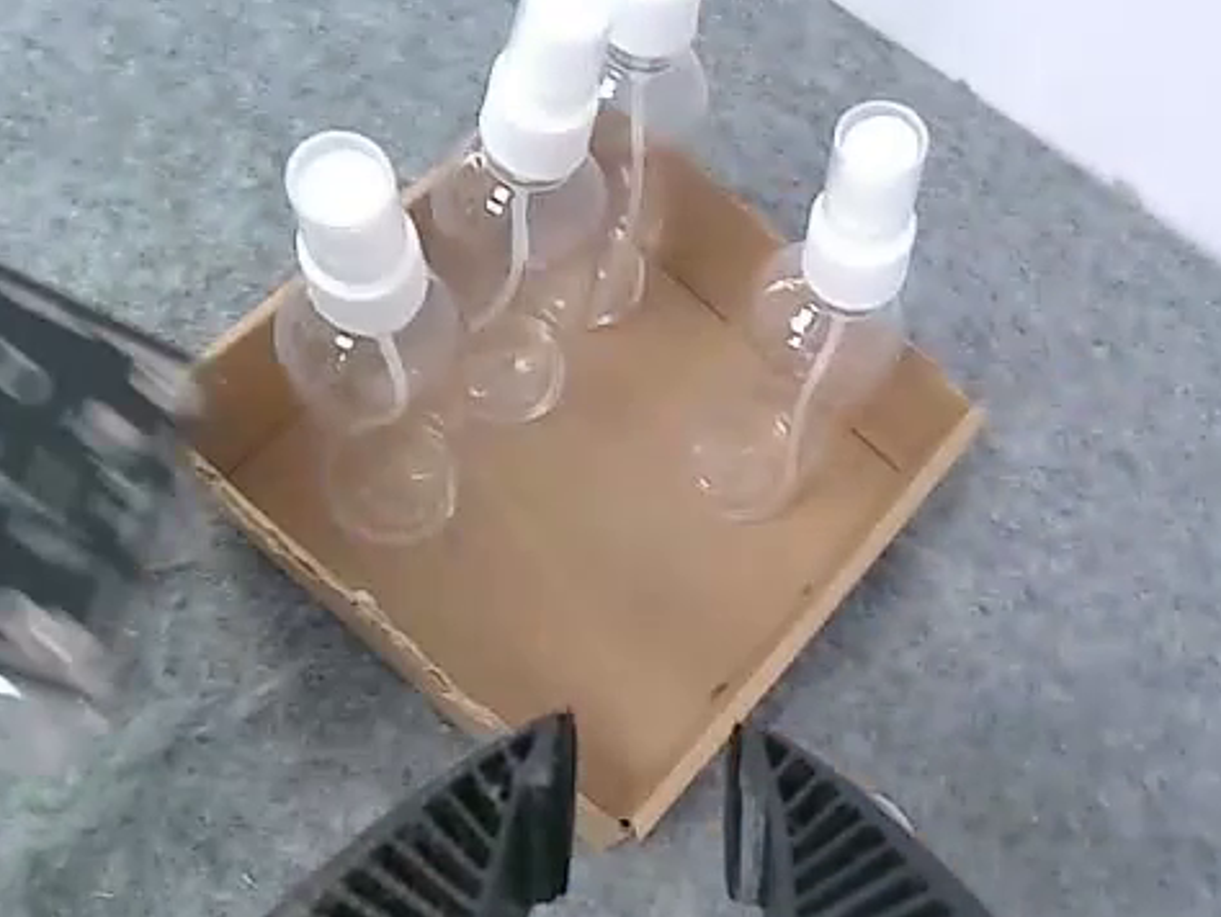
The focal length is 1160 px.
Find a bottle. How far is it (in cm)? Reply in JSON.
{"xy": [828, 318], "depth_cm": 26.5}
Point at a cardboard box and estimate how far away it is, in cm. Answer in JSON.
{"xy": [586, 583], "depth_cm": 35.6}
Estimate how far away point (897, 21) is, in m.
0.46
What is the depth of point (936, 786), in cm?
36.7
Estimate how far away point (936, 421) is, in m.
0.36
